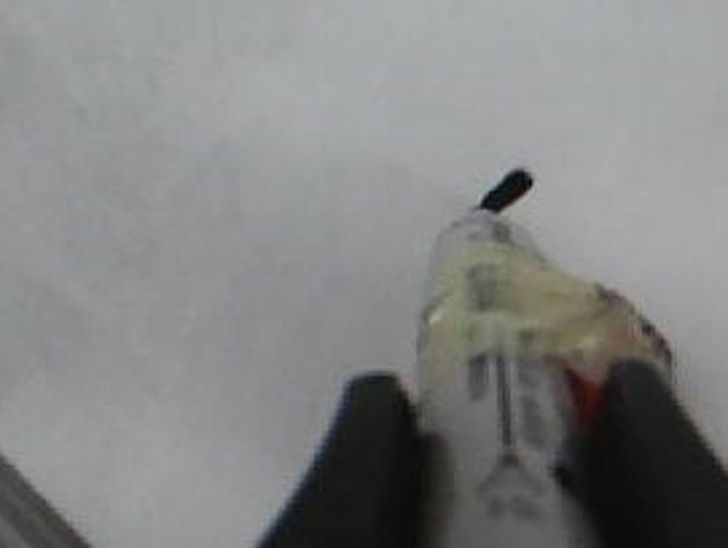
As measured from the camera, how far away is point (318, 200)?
0.727 feet

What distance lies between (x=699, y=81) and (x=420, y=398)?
0.08 m

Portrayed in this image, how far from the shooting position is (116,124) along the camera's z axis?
0.799 feet

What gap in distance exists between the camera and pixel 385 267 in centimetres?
21.6

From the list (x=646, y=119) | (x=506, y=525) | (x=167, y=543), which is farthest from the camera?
(x=167, y=543)

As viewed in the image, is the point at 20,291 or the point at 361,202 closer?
the point at 361,202

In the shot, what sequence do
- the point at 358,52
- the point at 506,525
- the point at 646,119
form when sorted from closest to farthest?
the point at 506,525 < the point at 646,119 < the point at 358,52

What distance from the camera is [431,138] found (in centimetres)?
20.7

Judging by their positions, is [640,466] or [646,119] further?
[646,119]

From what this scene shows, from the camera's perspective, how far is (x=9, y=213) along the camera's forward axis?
262mm

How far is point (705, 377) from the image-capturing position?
0.616 ft

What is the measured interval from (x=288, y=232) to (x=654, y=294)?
6.6 cm

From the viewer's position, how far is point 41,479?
267 millimetres

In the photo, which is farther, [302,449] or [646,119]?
[302,449]

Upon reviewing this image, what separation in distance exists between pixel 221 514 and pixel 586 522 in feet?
0.51

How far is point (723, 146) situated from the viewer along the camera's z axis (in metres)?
0.18

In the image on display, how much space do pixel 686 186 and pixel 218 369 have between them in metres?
0.09

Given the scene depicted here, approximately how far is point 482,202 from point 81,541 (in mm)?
110

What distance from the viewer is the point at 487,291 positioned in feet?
0.44

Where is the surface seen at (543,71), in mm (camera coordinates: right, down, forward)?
(27, -30, 195)

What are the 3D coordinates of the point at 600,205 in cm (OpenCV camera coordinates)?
(3.5, -1.0, 19.3)

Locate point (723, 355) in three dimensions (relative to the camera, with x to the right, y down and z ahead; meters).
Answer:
(0.051, 0.012, 0.186)

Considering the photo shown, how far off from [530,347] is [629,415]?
0.02 meters
